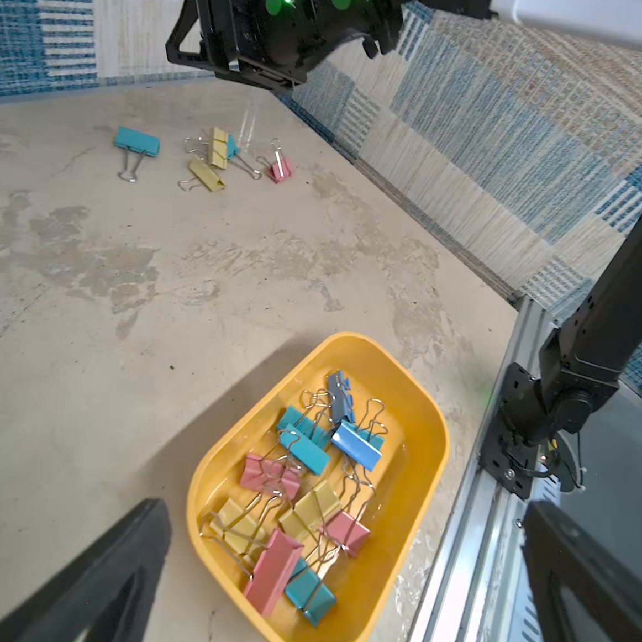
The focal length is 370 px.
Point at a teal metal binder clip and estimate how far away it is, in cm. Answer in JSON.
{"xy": [309, 594], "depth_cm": 28.9}
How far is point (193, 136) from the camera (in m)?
0.578
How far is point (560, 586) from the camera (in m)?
0.083
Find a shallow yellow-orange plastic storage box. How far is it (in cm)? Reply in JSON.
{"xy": [405, 477], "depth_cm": 37.9}
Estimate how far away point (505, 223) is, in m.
0.697
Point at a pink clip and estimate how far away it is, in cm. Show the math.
Location: (262, 472)
Endpoints: (244, 469), (299, 484)
Apparent span = √((299 − 244)² + (484 − 469)²) = 57 px
Physical span ≈ 5.0 cm
Distance = focal length × physical span / apparent span = 370 × 5.0 / 57 = 32.5 cm
